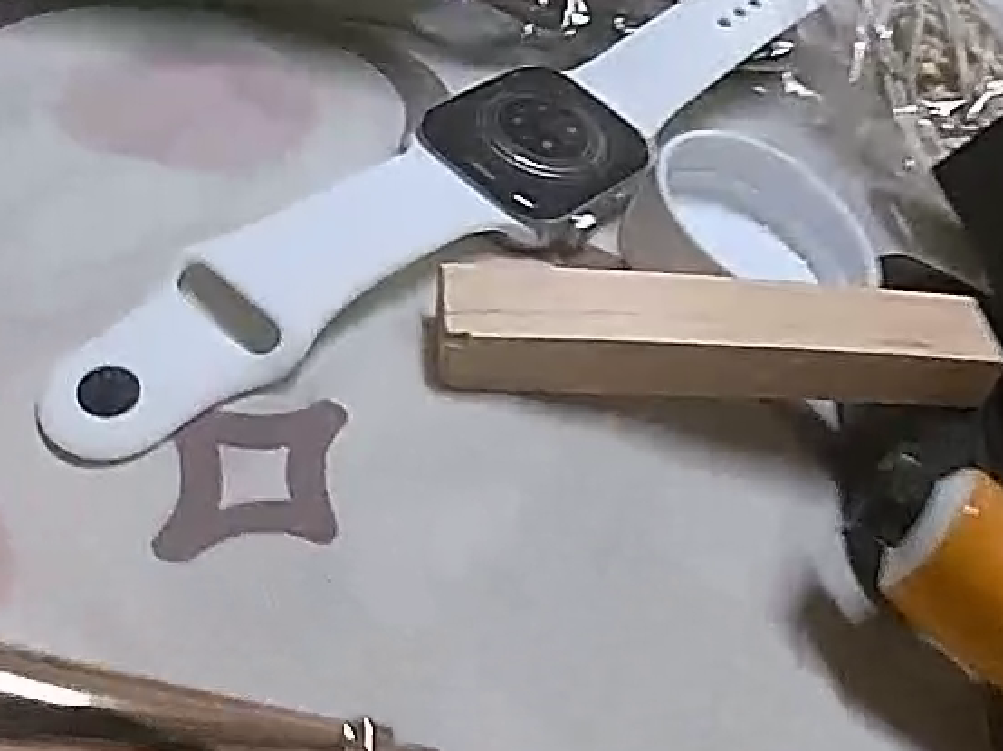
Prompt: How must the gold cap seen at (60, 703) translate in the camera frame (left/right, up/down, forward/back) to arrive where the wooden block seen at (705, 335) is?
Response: Right by 7.3 cm, up by 4.8 cm and forward by 6.6 cm.

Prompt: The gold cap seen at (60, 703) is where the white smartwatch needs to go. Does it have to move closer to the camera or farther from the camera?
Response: Closer.

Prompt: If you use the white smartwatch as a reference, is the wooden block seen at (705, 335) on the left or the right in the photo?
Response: Right.

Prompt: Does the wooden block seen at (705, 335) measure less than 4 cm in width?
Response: Yep.

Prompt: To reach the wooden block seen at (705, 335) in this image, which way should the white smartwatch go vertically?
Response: Down.

